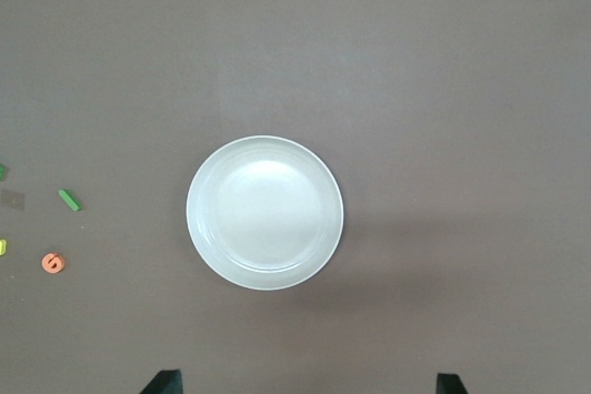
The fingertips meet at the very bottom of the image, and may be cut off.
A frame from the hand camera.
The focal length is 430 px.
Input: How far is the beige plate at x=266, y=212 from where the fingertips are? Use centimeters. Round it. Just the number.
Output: 42
